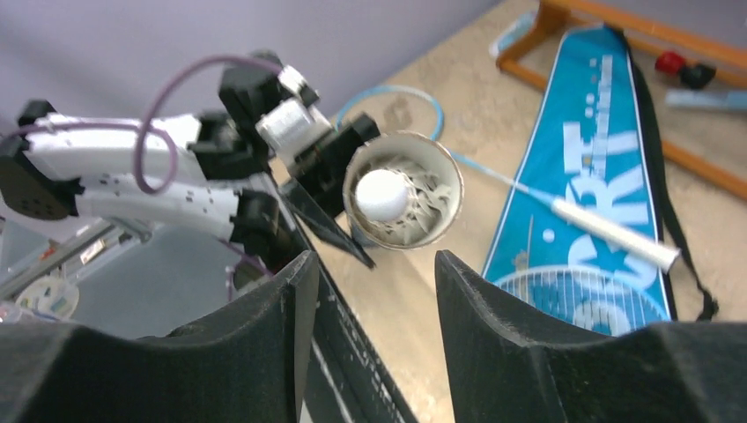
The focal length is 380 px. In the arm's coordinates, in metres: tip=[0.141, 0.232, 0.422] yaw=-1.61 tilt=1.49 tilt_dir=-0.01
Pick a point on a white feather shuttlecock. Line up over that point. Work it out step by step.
White feather shuttlecock: at (400, 193)
Where the gripper would land: (483, 403)
Offset right in the picture ≈ 0.004 m
Offset up in the picture ≈ 0.048 m
Picture right, in the arm's axes = (cos(yaw), sin(yaw)) = (cos(-1.61), sin(-1.61)) = (-0.039, -0.999)
Picture up, in the arm's axes = (-sin(yaw), cos(yaw)) = (0.999, -0.039)
Move = offset right * picture right + offset up * picture up = 0.004 * (-0.039, -0.999) + 0.048 * (0.999, -0.039) = (0.048, -0.006) m
Goal = tip + move = (0.141, 0.232) + (0.048, -0.006) = (0.189, 0.226) m
Distance to move = sqrt(0.048^2 + (-0.006)^2) = 0.048 m
Lined up already (within 0.02 m)? 0.048 >= 0.02, so no
